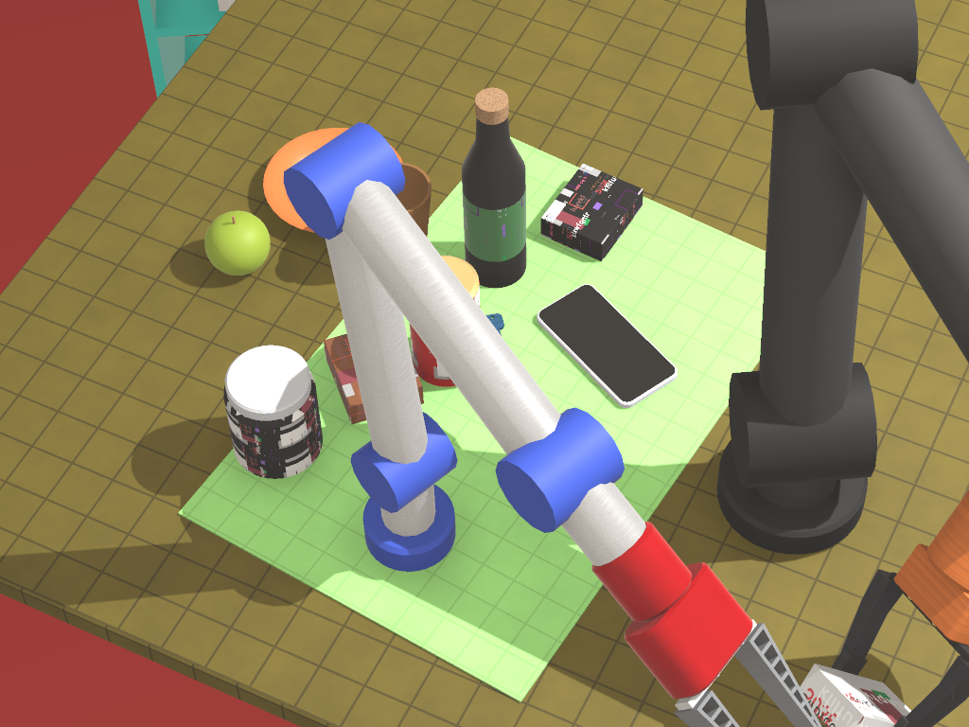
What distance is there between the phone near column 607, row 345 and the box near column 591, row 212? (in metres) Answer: 0.15
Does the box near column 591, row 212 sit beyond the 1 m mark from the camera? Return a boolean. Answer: true
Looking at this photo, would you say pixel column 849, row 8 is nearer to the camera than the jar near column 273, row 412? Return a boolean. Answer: true
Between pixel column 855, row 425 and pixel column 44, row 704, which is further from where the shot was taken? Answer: pixel column 44, row 704
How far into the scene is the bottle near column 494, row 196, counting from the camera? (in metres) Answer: 2.03
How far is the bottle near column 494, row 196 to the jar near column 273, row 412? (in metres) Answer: 0.30
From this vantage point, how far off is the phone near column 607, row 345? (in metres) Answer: 2.08
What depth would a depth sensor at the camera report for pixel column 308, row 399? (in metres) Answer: 1.95
